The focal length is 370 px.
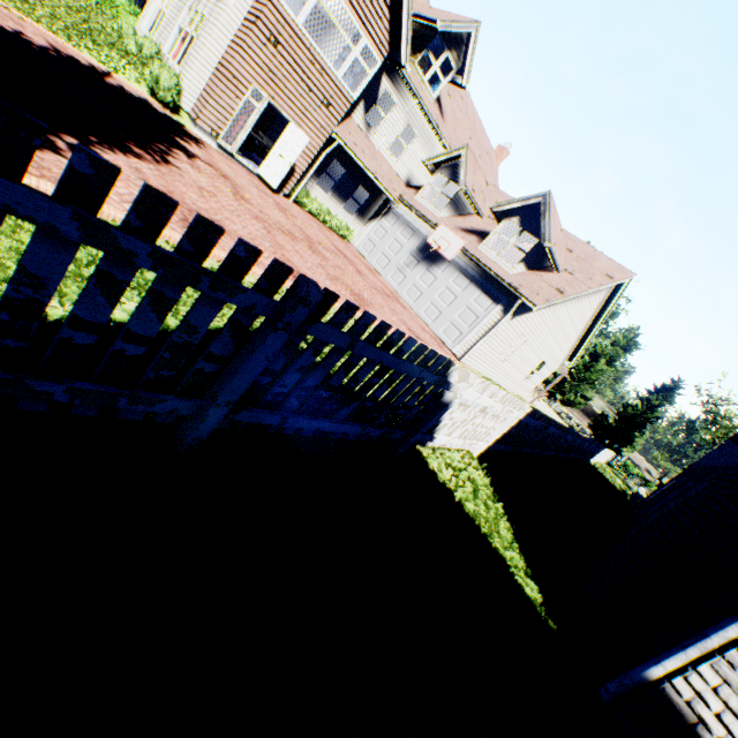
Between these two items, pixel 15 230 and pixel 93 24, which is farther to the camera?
pixel 93 24

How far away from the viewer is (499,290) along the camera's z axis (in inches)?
595

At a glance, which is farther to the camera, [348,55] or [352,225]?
[352,225]

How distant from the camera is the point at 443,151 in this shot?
64.4 feet

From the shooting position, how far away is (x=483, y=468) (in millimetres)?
6527

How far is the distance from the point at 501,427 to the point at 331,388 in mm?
4424

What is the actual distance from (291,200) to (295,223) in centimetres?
380

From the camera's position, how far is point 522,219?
15398mm

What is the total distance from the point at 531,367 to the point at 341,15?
18267 mm

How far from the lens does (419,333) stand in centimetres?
1370

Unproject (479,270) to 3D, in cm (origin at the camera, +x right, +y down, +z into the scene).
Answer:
(472, -423, 1582)

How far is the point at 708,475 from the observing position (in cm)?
1148

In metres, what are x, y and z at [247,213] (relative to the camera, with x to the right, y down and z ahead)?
(-3.10, -3.95, 9.40)

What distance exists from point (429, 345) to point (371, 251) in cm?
853

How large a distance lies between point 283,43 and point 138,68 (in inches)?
194

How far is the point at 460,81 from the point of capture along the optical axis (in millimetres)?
17312

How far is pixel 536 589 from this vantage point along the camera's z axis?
4336mm

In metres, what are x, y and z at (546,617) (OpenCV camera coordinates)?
(1.95, 2.74, 4.06)

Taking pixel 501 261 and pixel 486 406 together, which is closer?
pixel 486 406

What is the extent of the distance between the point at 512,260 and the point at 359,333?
23.2 meters

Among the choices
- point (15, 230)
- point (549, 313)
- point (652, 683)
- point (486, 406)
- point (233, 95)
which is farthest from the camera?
point (549, 313)

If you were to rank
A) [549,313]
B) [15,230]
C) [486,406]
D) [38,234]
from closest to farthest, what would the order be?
[38,234] < [15,230] < [486,406] < [549,313]

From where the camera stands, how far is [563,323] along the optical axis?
1797 centimetres
